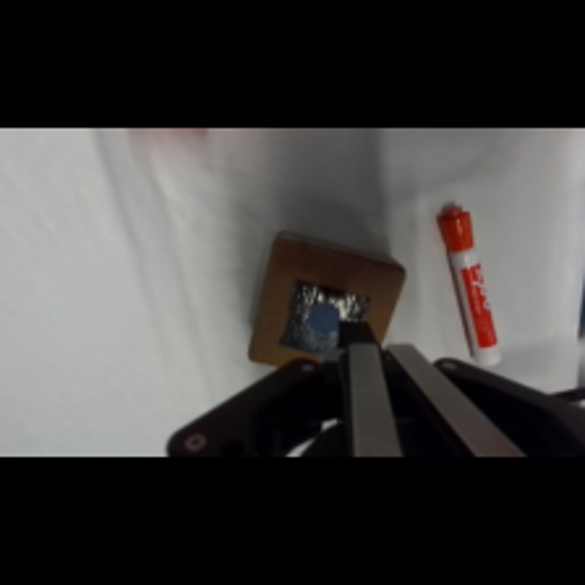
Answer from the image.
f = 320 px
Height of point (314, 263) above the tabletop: 37 millimetres.
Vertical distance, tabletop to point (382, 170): 0 millimetres.
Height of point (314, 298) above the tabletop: 37 millimetres.
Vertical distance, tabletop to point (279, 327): 37 millimetres.
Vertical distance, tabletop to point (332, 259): 37 millimetres.
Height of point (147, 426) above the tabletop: 0 millimetres.
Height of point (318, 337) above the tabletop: 37 millimetres.
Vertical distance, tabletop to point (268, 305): 37 millimetres.
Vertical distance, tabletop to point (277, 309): 37 millimetres.
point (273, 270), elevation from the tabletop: 37 millimetres.
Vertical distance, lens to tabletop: 234 millimetres.
